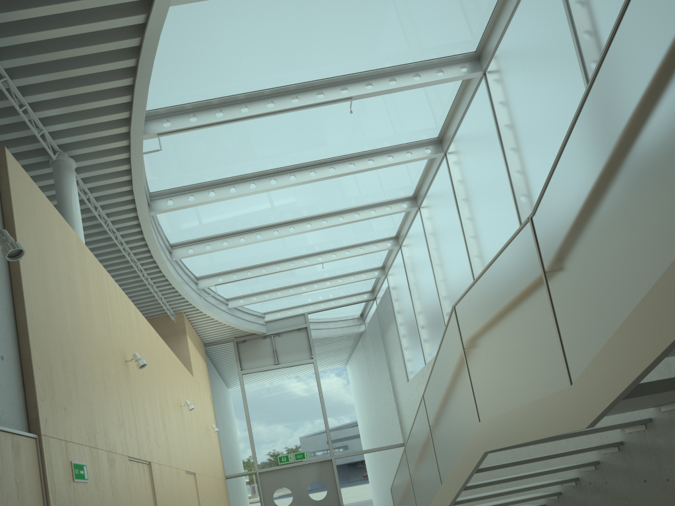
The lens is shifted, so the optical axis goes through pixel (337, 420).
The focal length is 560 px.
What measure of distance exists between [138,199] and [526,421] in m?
5.70

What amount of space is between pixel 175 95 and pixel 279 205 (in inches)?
126

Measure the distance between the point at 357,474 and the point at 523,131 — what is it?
971 centimetres

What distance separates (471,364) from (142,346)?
178 inches

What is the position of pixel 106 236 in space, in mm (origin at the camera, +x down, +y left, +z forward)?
(-2567, 3215, 7793)

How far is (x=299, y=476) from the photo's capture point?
1448 cm

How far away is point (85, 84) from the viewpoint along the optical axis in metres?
5.04

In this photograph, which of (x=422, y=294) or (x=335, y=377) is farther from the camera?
(x=335, y=377)

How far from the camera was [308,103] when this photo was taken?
653cm

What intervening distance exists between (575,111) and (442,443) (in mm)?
3342

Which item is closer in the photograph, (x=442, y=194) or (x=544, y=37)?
(x=544, y=37)

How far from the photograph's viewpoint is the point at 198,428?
1096 centimetres

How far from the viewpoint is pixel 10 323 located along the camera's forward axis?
12.1 ft

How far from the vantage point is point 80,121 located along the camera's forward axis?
215 inches

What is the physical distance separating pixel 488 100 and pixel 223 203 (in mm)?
4106

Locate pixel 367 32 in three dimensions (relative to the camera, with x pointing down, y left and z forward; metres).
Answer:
(-4.13, -0.32, 5.97)

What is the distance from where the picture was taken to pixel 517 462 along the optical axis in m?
5.18

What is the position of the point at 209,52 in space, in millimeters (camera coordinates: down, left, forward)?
(-3730, 1292, 5671)

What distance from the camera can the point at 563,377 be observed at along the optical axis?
316 centimetres

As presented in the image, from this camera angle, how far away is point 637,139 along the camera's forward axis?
7.41 feet

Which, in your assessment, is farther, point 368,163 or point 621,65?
point 368,163

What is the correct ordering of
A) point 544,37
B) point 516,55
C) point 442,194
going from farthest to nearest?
point 442,194 > point 516,55 > point 544,37

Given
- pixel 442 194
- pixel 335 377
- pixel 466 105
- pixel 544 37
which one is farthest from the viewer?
pixel 335 377
